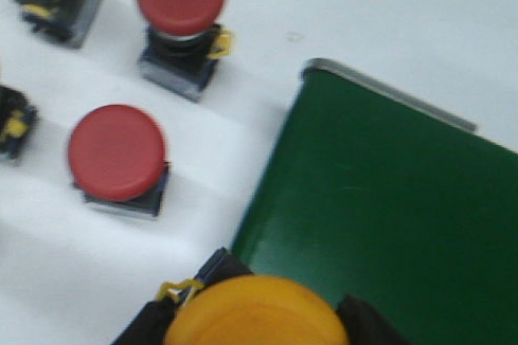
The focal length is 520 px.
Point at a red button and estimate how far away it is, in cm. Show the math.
Position in the image: (117, 143)
Opposite edges: (68, 153), (164, 153)
Span in the image = 164 - 68 = 96 px
Actual span ≈ 3.7 cm
Distance from the camera = focal length · actual span / span in the image = 520 · 3.7 / 96 = 20.0 cm
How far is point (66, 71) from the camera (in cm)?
28.1
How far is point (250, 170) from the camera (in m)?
0.287
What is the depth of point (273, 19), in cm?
30.5
